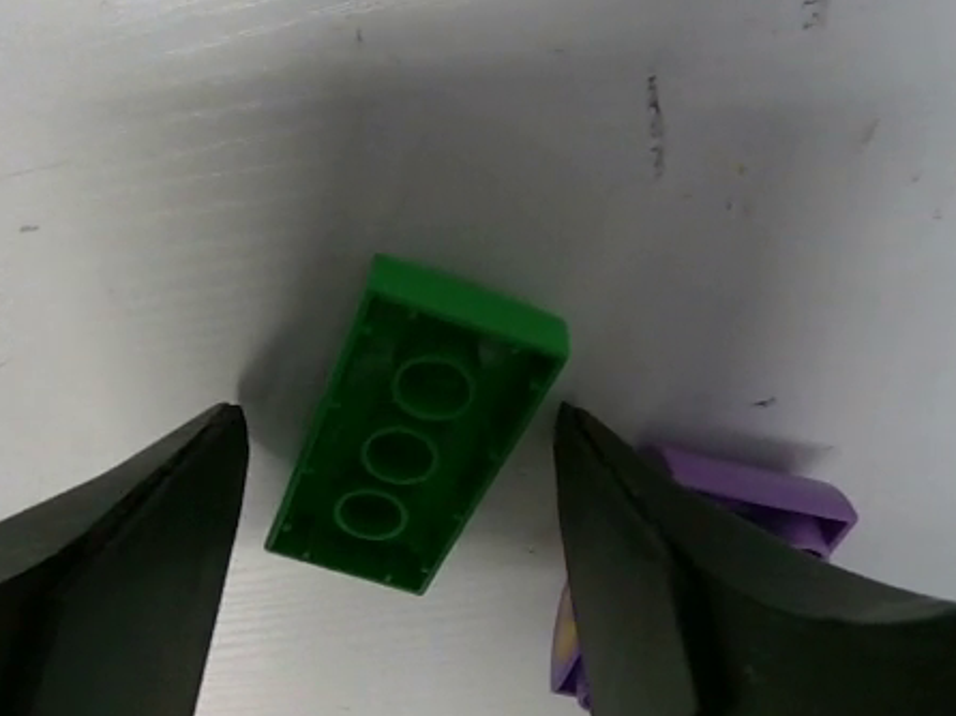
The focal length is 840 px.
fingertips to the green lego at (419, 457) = 1 cm.
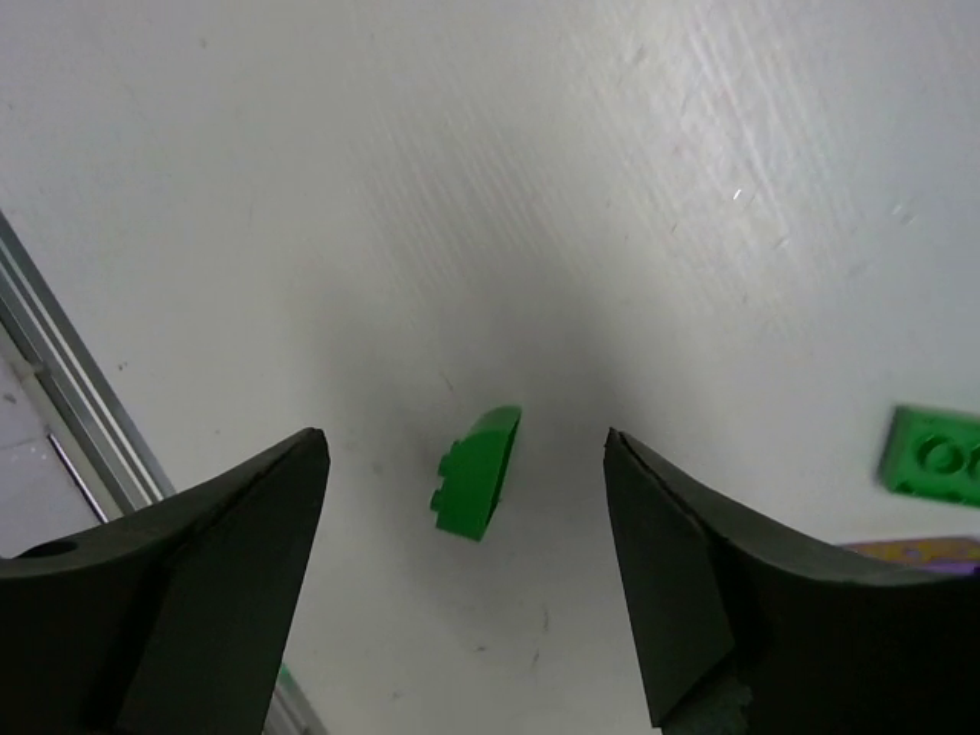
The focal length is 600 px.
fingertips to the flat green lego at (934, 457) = 18 cm.
